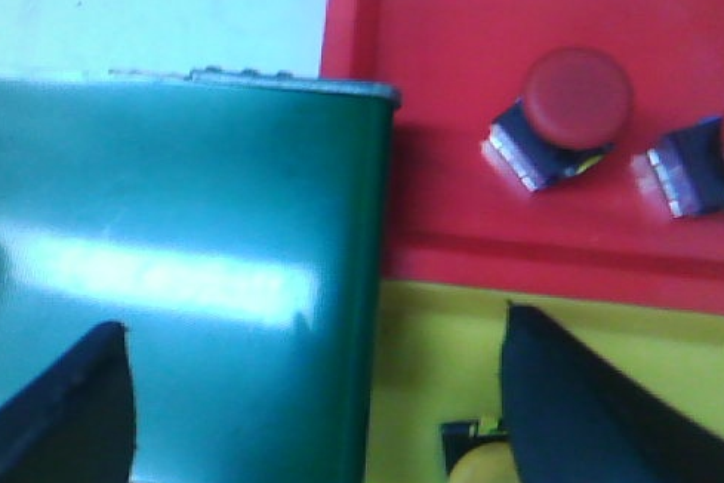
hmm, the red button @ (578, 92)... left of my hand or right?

Right

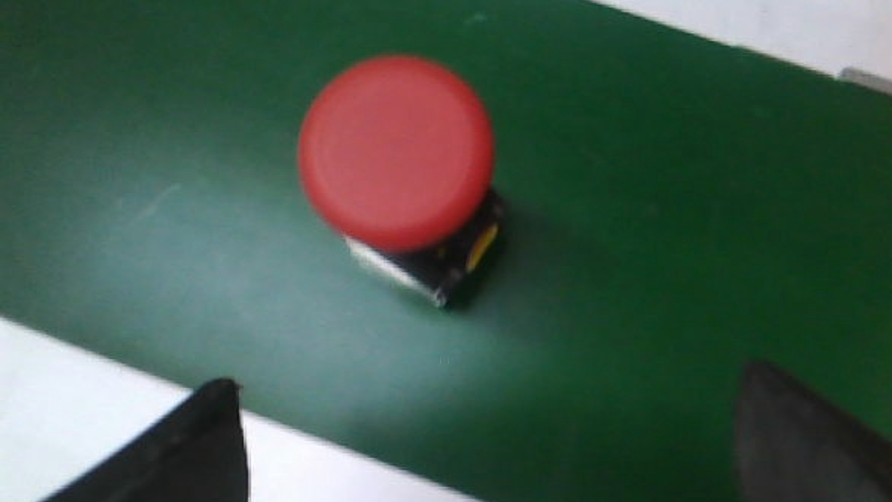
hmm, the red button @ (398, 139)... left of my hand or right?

Left

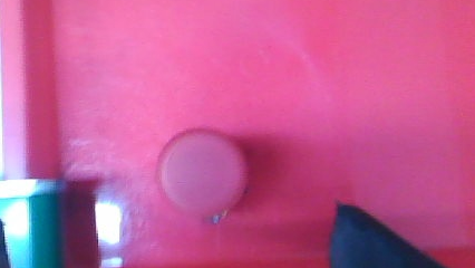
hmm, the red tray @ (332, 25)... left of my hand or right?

Right

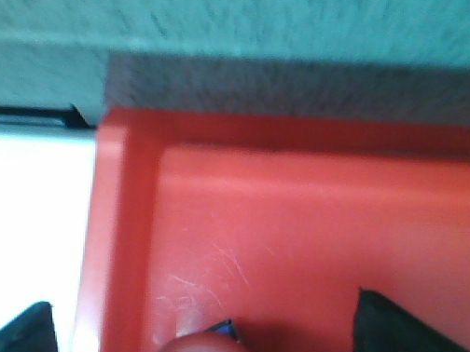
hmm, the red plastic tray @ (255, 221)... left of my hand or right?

Right

